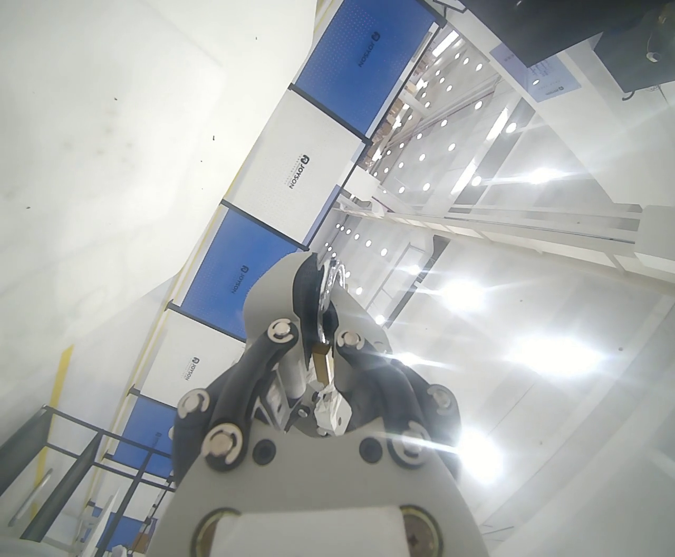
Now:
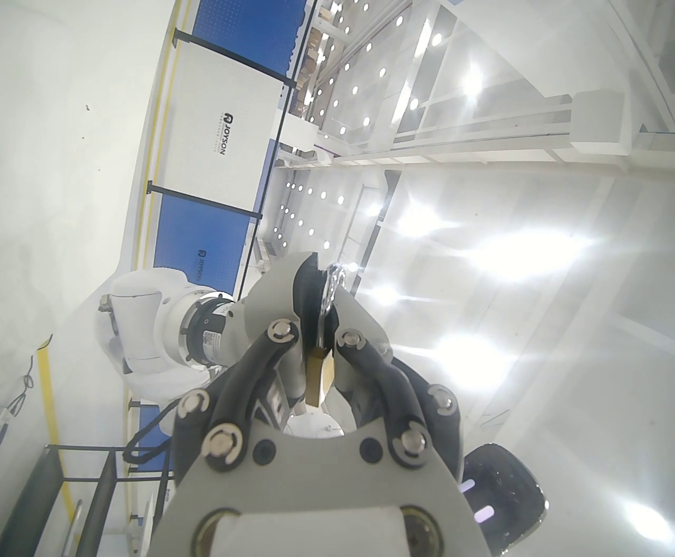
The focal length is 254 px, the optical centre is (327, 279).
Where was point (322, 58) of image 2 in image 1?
[399, 124]
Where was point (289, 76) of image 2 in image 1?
[367, 135]
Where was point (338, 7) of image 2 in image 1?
[424, 84]
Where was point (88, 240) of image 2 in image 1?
[170, 243]
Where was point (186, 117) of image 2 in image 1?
[268, 150]
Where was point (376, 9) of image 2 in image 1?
[458, 91]
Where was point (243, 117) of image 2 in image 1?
[317, 160]
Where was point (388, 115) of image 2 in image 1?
[449, 185]
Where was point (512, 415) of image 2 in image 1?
[516, 533]
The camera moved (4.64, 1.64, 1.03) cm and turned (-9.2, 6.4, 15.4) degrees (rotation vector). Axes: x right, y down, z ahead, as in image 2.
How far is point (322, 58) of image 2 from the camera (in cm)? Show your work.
Match in image 1: (399, 124)
Lens distortion: too large to triangulate
Depth by eye ≈ 604.2 cm
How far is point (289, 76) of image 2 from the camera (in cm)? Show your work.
Match in image 1: (367, 135)
Lens distortion: too large to triangulate
Depth by eye ≈ 248.0 cm
